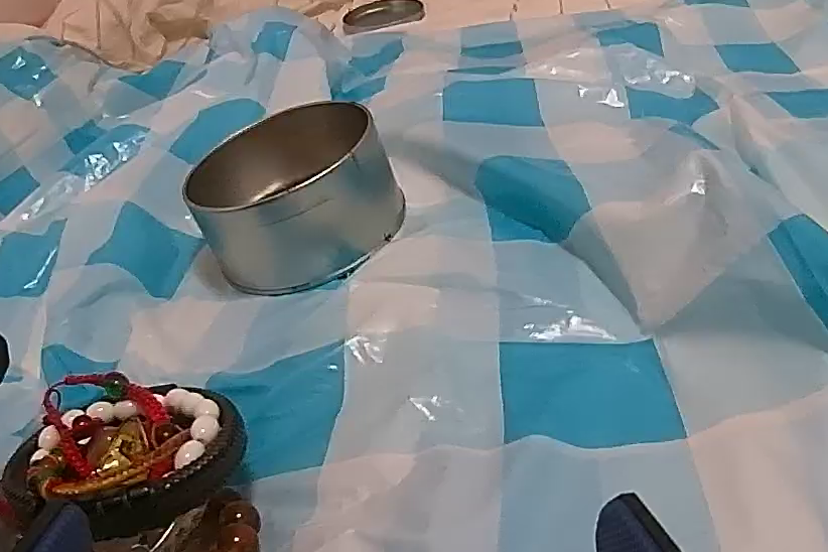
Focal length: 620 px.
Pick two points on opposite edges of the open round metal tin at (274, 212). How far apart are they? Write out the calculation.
True size: about 9.1 cm
Endpoints: (208, 248), (386, 154)
Size in pixels = sqrt((386 - 208)^2 + (248 - 154)^2) = 201 px
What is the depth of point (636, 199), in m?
0.214
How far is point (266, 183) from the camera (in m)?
0.336
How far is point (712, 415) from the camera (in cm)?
15.5
